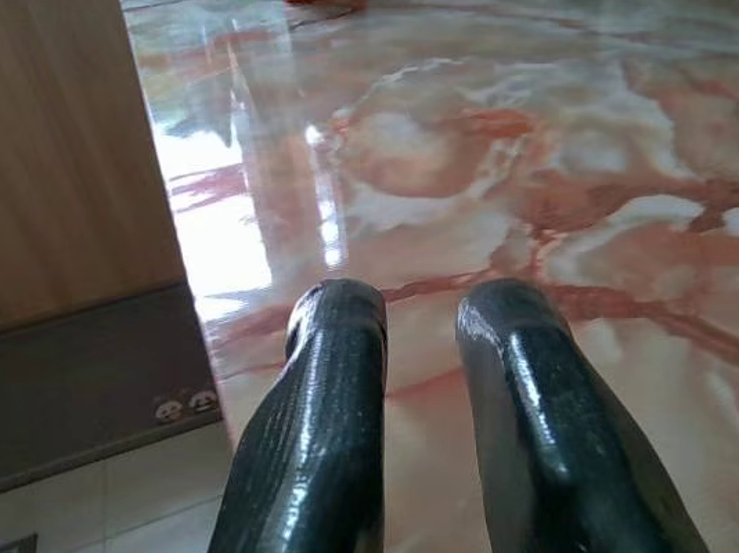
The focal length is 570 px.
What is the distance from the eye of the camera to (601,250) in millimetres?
189

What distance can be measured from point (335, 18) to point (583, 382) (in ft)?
1.58

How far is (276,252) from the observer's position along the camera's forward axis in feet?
0.68

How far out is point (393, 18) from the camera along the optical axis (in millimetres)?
467

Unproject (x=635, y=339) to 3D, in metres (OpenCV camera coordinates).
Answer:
(0.075, 0.018, 0.155)

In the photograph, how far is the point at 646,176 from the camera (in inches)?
8.87

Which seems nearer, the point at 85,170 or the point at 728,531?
the point at 728,531

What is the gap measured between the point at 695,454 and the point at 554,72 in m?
0.27

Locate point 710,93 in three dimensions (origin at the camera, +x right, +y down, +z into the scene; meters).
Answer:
(0.181, -0.097, 0.287)

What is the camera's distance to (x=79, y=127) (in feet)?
3.39

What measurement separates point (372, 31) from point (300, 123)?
18.5 centimetres

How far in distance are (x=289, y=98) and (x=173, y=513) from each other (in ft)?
2.50

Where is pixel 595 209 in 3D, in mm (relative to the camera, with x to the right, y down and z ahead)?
(86, -26, 209)

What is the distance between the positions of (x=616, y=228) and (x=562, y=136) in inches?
3.17

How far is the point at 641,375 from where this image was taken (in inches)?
5.71

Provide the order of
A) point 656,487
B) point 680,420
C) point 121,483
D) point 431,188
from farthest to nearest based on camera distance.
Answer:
point 121,483 > point 431,188 > point 680,420 > point 656,487

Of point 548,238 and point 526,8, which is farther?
point 526,8

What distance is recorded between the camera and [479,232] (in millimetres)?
204

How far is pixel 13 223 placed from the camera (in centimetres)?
108.4

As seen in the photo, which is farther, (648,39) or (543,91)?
(648,39)

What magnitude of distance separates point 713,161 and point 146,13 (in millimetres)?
545

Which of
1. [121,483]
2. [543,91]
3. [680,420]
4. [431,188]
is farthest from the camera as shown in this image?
[121,483]

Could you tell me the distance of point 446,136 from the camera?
10.70 inches
